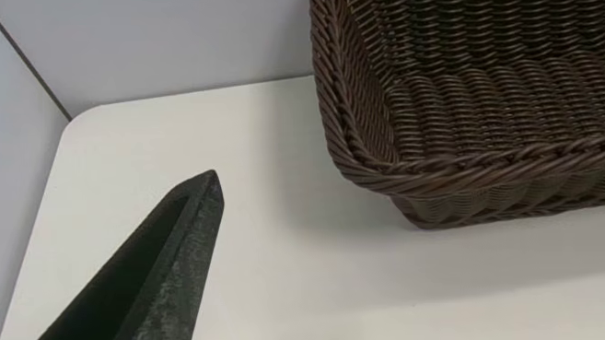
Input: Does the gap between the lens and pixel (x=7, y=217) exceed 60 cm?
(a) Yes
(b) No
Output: (b)
